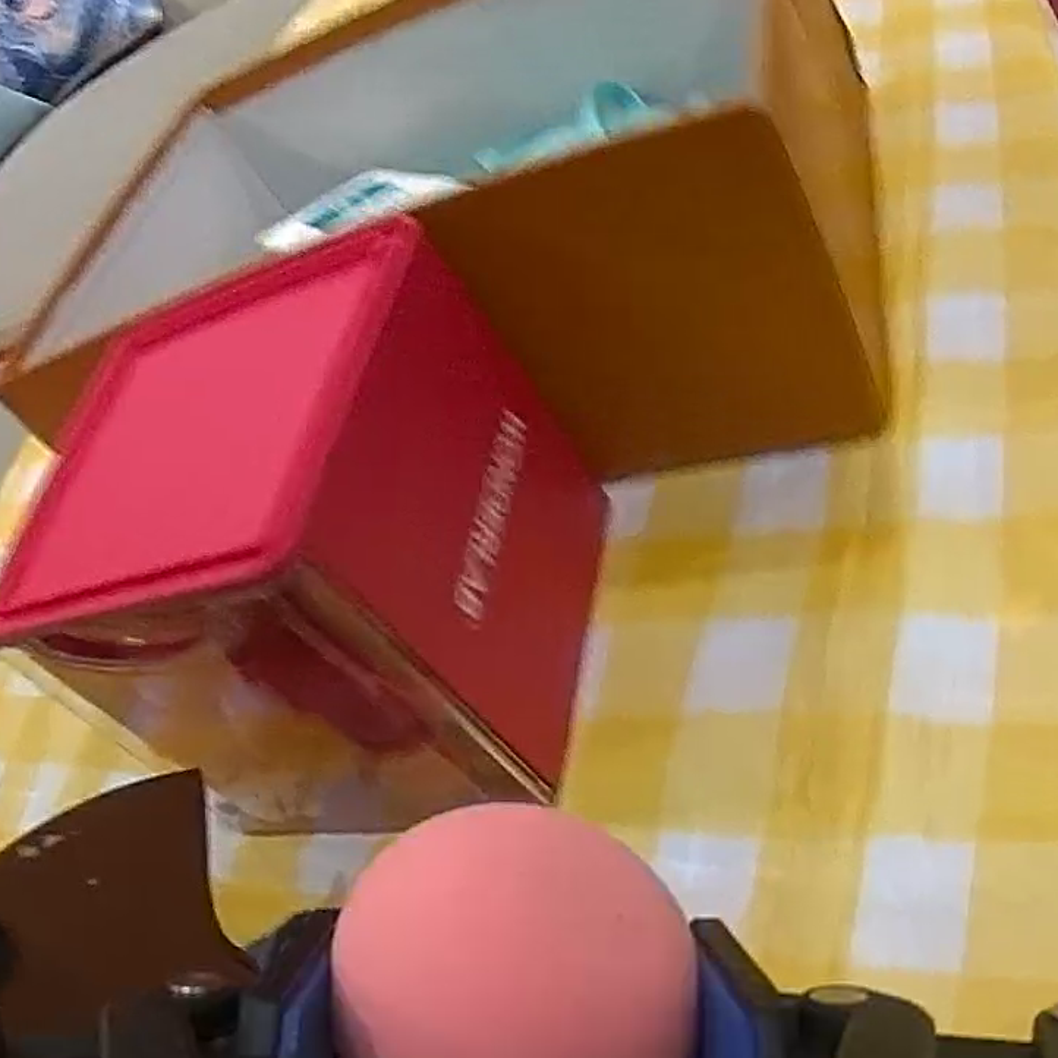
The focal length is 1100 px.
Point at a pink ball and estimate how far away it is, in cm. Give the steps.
Location: (518, 975)
Endpoints: (334, 994), (696, 994)
Size in pixels = 696 - 334 = 362 px
Physical size ~ 4.4 cm
Depth = focal length * physical size / size in pixels = 1100 * 4.4 / 362 = 13.4 cm
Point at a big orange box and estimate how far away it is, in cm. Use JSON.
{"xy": [680, 280], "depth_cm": 26.8}
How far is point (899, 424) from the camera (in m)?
0.301
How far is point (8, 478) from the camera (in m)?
0.600
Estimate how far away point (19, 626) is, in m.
0.252
